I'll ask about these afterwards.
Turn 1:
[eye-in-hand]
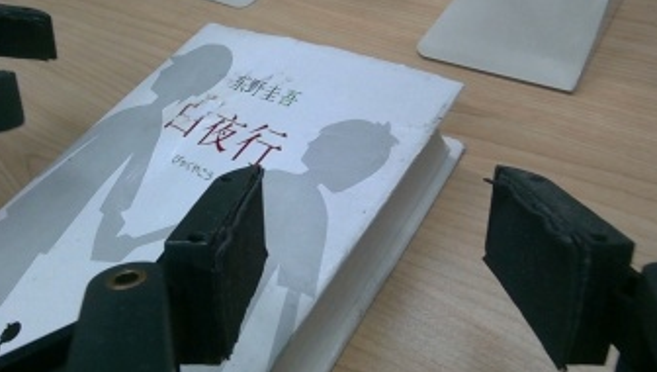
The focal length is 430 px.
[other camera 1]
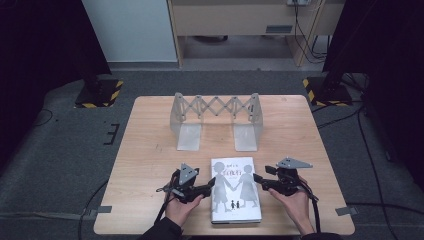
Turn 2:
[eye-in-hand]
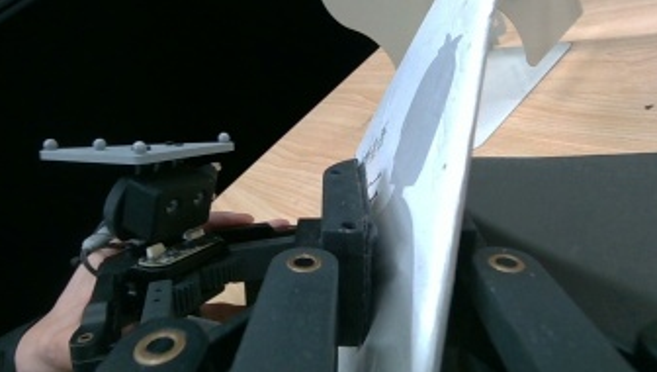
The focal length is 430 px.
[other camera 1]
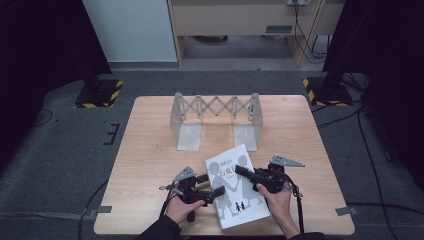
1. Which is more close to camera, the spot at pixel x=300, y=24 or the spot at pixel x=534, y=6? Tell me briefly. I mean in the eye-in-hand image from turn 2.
The spot at pixel x=534, y=6, by the look of it.
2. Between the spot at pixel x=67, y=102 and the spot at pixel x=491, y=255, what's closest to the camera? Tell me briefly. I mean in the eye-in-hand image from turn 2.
Closer: the spot at pixel x=491, y=255
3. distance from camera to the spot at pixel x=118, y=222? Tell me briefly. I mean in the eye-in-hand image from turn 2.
20.8 cm or so.
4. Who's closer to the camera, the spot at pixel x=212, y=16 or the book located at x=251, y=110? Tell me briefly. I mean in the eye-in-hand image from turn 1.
The book located at x=251, y=110.
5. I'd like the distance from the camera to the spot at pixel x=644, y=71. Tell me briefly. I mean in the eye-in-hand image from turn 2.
About 26.3 cm.
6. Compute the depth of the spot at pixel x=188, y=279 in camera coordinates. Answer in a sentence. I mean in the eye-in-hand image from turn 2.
I'd say 20.4 cm.
